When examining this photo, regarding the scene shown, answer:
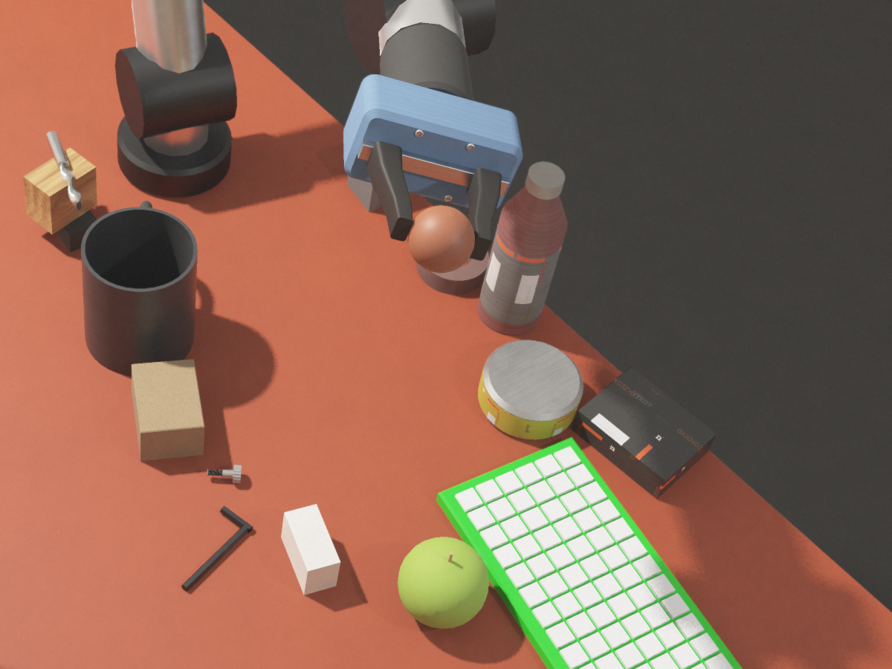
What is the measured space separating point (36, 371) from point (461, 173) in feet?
1.531

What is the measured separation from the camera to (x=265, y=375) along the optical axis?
1.295 m

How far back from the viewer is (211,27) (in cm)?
156.4

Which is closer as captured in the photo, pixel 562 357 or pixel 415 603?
pixel 415 603

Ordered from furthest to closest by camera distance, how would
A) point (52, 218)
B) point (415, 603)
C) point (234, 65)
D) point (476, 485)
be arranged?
point (234, 65) > point (52, 218) > point (476, 485) > point (415, 603)

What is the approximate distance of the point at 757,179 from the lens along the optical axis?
2894mm

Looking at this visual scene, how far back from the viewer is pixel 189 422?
1.206 meters

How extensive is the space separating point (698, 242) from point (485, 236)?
1.892 m

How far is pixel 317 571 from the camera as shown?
1149 millimetres

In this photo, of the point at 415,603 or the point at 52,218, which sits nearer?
the point at 415,603

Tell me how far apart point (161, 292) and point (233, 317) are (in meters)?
0.133

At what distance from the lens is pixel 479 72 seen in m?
2.970

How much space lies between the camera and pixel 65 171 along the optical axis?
130.5cm

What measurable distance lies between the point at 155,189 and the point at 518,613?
1.689ft

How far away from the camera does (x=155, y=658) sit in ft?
3.671

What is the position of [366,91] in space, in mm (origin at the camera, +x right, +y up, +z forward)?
(-50, 152, 970)

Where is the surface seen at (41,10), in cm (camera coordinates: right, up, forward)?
(-40.0, 32.2, 154.2)

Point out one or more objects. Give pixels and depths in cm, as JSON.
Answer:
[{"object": "box", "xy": [167, 409], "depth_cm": 121.1}, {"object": "hex key", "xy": [222, 550], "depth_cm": 117.7}]
